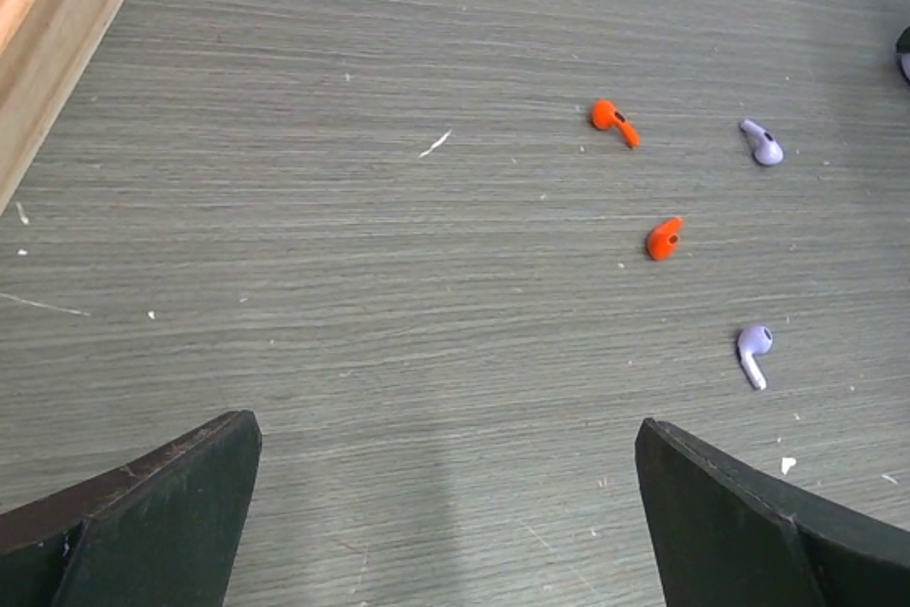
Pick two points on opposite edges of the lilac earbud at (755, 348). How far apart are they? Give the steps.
Actual size ≈ 3.2 cm
Edges: (755, 325), (755, 388)
Size in pixels = 388 − 325 = 63 px
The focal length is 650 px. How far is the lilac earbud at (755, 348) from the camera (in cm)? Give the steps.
Depth = focal length × actual size ÷ size in pixels = 650 × 3.2 ÷ 63 = 33.0 cm
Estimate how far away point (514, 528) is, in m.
0.278
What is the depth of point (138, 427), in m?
0.250
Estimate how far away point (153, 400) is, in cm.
25.5
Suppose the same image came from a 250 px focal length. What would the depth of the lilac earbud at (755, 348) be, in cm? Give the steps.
Depth = focal length × actual size ÷ size in pixels = 250 × 3.2 ÷ 63 = 12.7 cm
